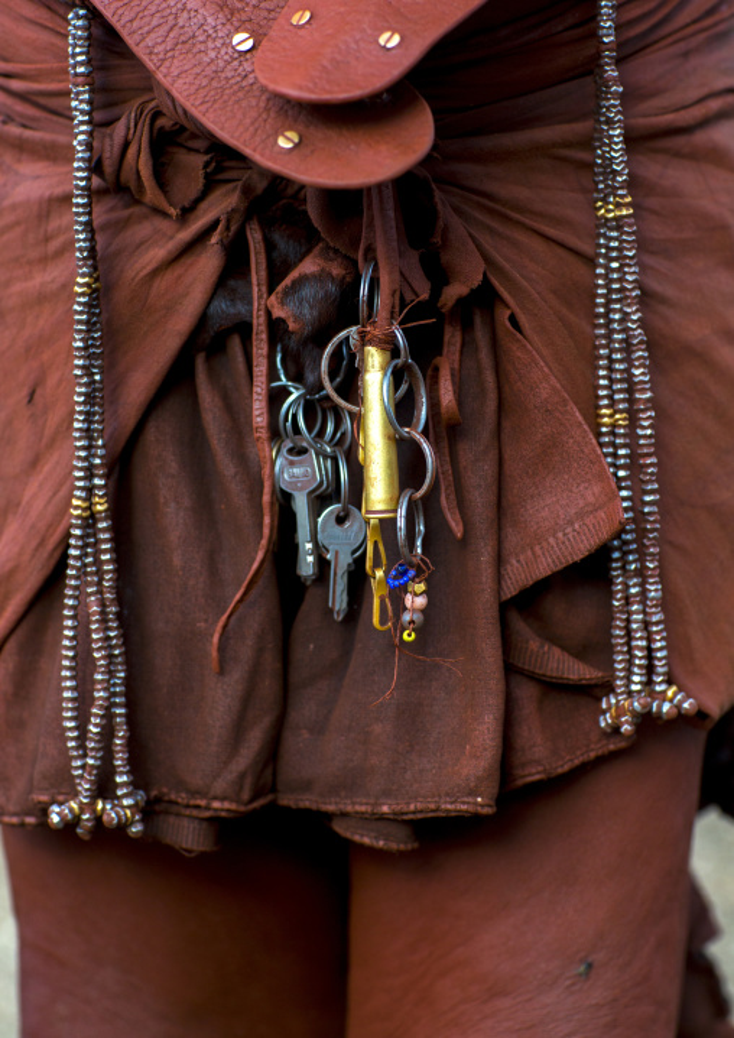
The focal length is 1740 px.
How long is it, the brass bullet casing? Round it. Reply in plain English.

Somewhere around 6 cm.

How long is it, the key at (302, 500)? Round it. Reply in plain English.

Somewhere around 6 cm.

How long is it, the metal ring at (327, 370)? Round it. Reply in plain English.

Somewhere around 3 cm.

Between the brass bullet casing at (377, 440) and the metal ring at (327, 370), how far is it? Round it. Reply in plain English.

Somewhere around 4 cm.

